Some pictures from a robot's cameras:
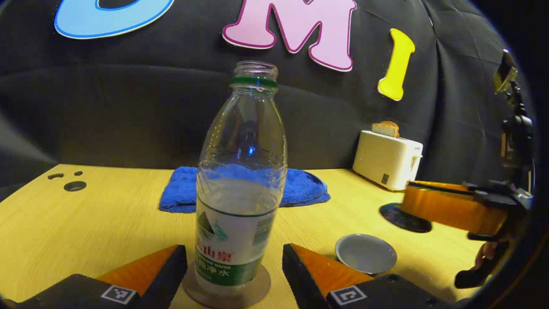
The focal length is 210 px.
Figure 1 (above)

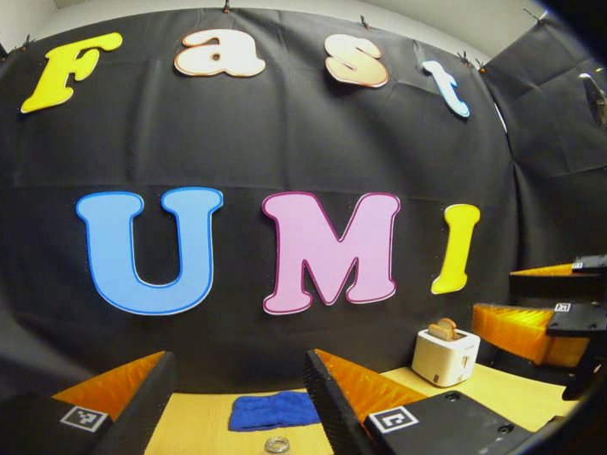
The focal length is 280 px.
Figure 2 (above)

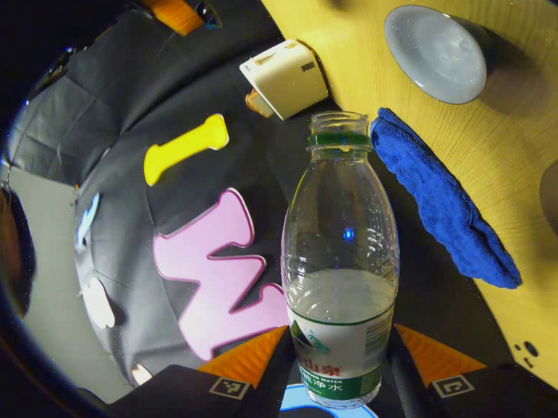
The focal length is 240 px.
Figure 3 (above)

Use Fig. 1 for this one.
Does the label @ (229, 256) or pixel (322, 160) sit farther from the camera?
Pixel (322, 160).
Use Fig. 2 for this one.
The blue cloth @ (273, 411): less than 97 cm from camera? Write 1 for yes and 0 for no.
1
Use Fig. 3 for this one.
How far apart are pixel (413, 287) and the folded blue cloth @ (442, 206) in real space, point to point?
About 18.1 cm.
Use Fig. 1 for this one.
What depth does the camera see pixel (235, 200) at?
About 10.9 cm.
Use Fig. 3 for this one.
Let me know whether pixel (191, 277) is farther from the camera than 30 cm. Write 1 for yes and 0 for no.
1
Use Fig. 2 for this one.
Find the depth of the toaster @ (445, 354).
About 61.8 cm.
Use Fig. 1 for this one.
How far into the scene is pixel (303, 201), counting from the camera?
About 36.0 cm.
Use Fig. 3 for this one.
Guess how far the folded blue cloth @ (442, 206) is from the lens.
About 25.7 cm.
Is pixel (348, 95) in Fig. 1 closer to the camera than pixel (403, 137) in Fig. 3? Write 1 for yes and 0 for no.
0
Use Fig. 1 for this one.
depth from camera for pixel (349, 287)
About 7.5 cm.
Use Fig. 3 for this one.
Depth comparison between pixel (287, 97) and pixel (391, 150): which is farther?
Pixel (287, 97).
